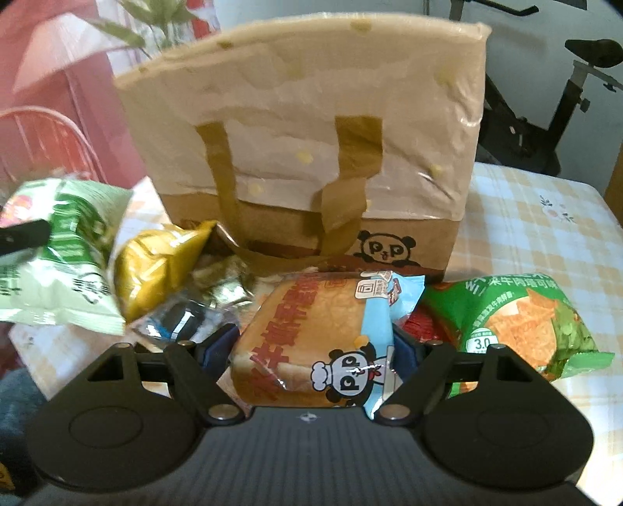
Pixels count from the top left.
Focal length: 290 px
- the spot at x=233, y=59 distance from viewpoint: 146 millimeters.
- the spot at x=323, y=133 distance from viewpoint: 169 millimeters.
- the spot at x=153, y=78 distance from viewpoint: 170 millimeters.
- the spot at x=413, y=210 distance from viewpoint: 186 millimeters.
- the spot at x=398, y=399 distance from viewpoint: 61 millimeters.
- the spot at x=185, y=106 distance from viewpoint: 184 millimeters.
